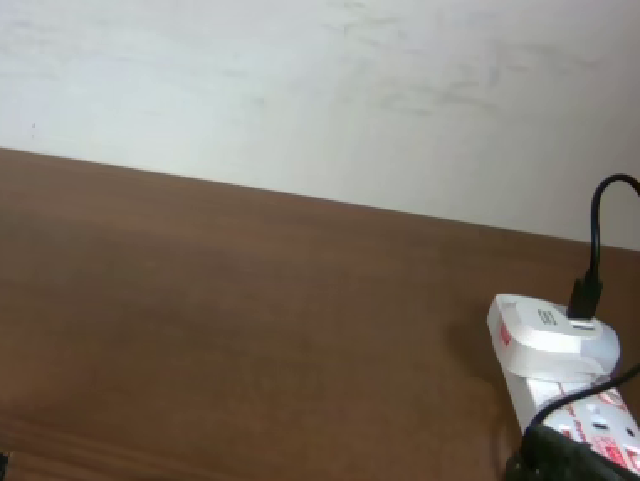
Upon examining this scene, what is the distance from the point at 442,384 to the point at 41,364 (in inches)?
10.61

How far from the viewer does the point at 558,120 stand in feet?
1.926

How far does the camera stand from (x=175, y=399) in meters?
0.327

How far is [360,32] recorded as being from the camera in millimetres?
555

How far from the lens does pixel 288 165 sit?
2.041ft

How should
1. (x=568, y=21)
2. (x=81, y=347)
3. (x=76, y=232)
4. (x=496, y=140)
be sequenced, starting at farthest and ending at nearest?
(x=496, y=140)
(x=568, y=21)
(x=76, y=232)
(x=81, y=347)

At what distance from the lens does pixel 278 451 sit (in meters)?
0.309

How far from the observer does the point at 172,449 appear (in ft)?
0.966

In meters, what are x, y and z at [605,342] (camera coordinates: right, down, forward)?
(0.178, 0.064, 0.362)

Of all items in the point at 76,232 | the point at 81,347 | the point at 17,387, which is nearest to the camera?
the point at 17,387

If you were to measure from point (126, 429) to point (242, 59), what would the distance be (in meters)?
0.404

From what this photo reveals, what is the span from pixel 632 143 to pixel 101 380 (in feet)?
1.835

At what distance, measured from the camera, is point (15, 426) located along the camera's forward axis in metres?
0.286

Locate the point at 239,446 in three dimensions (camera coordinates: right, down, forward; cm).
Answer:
(-4.6, 11.7, 30.6)

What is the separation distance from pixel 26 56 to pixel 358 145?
1.257 ft

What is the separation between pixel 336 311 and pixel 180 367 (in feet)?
0.459

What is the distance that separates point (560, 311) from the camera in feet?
1.245

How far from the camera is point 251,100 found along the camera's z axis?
0.589 metres

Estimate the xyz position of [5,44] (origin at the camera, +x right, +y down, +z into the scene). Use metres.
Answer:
(-0.349, -0.218, 0.570)

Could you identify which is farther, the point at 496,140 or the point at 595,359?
the point at 496,140

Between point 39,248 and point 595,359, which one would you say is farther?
point 39,248

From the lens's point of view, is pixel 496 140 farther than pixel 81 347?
Yes

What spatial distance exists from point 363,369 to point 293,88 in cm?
32.4
